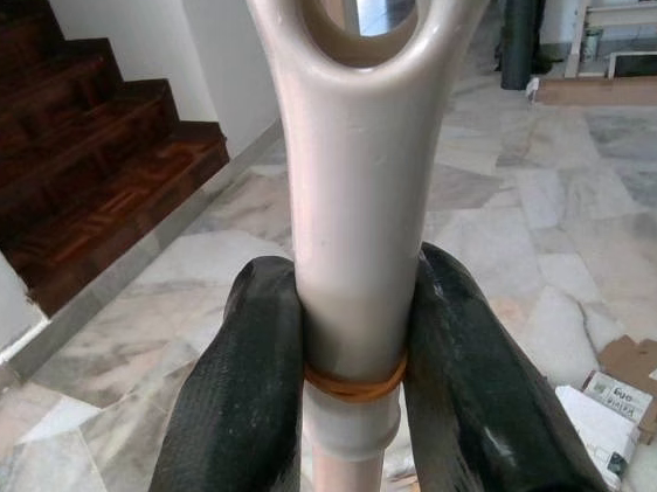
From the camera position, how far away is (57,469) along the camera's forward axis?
0.980m

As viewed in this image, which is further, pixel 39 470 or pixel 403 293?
pixel 39 470

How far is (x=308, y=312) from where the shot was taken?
0.079 metres

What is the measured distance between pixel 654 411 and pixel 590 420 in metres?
0.121

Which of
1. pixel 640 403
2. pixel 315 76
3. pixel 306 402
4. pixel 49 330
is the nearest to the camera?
pixel 315 76

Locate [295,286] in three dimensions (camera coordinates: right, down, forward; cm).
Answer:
(-0.6, 0.7, 8.0)

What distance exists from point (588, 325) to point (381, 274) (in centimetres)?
114.9

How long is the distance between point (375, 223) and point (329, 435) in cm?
5.2

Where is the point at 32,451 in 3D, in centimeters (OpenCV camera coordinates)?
(-65.3, 45.3, 102.2)

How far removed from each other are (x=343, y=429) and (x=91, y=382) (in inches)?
48.95

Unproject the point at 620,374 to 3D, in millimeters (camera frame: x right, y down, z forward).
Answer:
(564, 250, 934)

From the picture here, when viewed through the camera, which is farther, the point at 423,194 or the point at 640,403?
the point at 640,403

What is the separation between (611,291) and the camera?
1125 millimetres

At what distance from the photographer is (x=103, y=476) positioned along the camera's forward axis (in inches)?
37.48

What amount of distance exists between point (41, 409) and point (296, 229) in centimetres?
129.4

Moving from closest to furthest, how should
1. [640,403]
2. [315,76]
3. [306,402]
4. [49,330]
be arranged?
1. [315,76]
2. [306,402]
3. [640,403]
4. [49,330]

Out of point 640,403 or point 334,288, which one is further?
point 640,403

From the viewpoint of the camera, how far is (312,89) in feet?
0.199

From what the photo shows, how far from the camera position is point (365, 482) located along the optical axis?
119mm

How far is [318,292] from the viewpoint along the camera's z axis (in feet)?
0.246

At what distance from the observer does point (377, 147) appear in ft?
0.203

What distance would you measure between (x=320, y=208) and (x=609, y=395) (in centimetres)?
100.1

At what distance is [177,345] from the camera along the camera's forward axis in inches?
47.39
